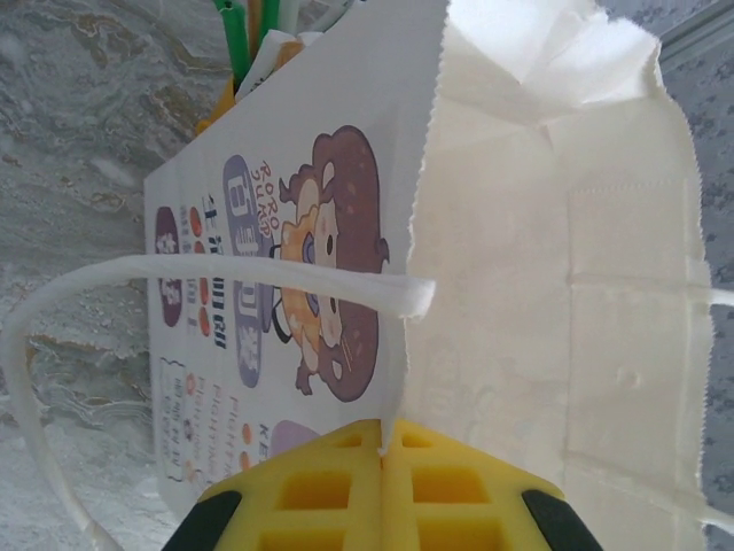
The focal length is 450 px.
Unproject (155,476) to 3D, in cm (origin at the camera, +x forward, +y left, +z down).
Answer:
(32.0, 15.6, 14.4)

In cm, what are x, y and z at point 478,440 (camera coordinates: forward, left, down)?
(21.8, -5.2, 8.0)

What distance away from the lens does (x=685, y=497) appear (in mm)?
158

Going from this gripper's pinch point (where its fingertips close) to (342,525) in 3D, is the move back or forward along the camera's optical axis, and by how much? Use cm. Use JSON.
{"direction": "back", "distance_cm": 3.6}

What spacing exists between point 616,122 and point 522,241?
65 millimetres

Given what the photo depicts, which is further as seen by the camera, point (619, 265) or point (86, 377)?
point (86, 377)

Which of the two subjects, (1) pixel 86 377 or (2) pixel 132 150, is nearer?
(1) pixel 86 377

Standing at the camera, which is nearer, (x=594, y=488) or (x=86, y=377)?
(x=594, y=488)

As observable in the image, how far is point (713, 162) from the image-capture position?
25.97 inches

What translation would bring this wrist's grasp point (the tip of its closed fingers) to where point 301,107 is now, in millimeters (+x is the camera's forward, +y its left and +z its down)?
(29, 21, -81)

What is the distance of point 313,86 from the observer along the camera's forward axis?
11.5 centimetres

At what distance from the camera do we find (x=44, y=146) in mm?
328

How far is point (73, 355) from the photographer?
0.31m

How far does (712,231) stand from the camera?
657 mm

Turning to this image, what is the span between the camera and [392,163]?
8.6cm

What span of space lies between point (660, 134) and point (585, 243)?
49mm

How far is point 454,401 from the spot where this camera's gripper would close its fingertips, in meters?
0.15

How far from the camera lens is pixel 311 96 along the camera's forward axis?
0.12 m

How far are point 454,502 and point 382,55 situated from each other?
82mm

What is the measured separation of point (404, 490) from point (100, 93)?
41.2 cm

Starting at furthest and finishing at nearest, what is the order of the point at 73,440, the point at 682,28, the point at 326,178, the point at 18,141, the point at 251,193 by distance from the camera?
the point at 682,28, the point at 18,141, the point at 73,440, the point at 251,193, the point at 326,178

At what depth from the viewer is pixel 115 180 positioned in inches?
13.80

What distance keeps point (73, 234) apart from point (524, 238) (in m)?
0.31

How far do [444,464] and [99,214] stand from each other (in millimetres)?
355

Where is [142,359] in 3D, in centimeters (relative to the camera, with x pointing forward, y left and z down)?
(33.3, 17.1, 6.2)

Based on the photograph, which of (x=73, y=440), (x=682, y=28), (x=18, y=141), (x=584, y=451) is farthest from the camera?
(x=682, y=28)

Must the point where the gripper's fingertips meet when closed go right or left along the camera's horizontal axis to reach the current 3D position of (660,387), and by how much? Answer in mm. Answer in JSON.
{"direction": "right", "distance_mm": 105}
